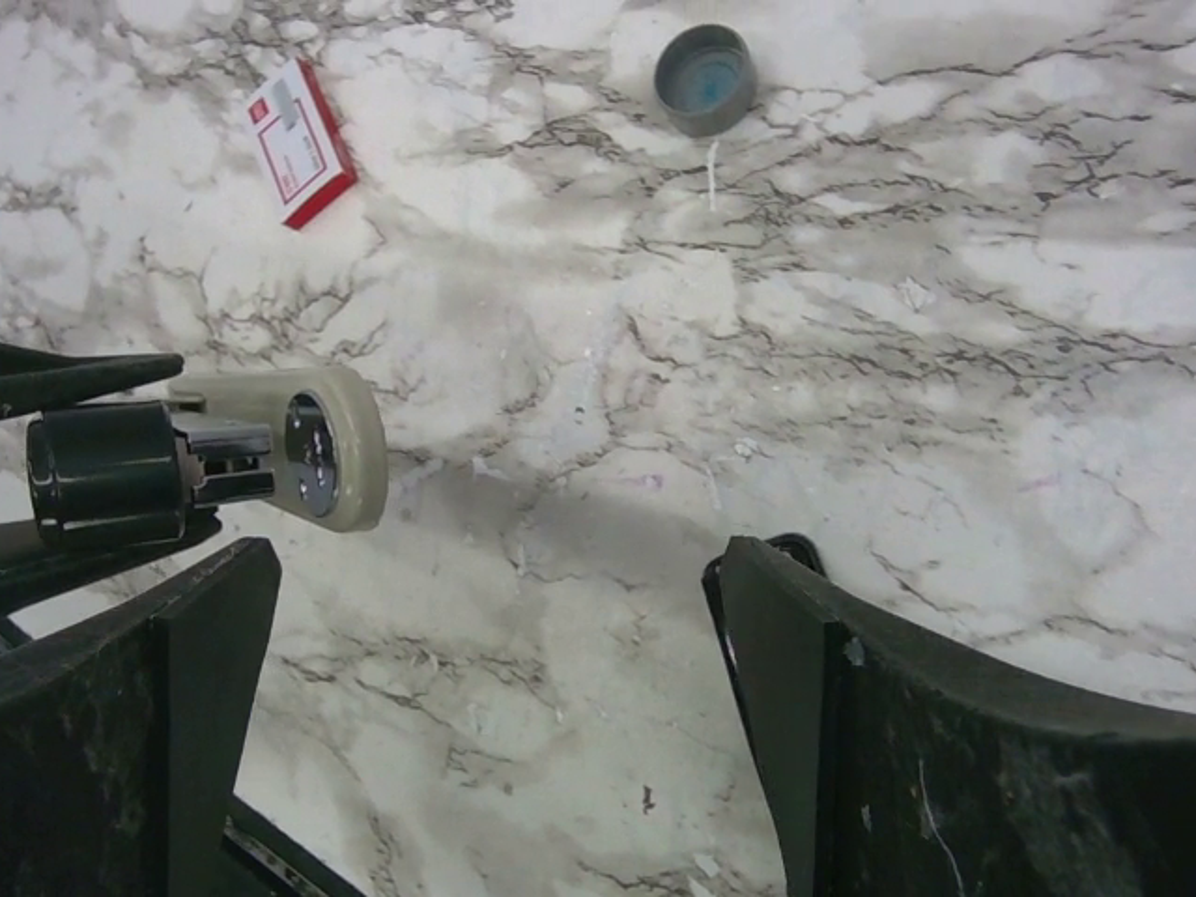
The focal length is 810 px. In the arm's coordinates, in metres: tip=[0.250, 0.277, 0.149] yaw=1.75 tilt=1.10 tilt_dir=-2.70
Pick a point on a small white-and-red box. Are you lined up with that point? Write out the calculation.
Small white-and-red box: pixel (301, 150)
Spot straight below the gripper: (707, 566)
Error right in the image ≈ -0.167 m
Error up in the image ≈ 0.185 m
Image right, in the arm's axes = (cos(yaw), sin(yaw)) = (cos(1.75), sin(1.75)) = (-0.178, 0.984)
Image up, in the arm's axes = (-sin(yaw), cos(yaw)) = (-0.984, -0.178)
Move = error right × image right + error up × image up = -0.167 × (-0.178, 0.984) + 0.185 × (-0.984, -0.178) = (-0.152, -0.197) m
Target = tip + move = (0.250, 0.277) + (-0.152, -0.197) = (0.098, 0.080) m
Distance to move = √((-0.152)² + (-0.197)²) = 0.249 m
Lined up (within 0.02 m)? 0.249 ≥ 0.02, so no
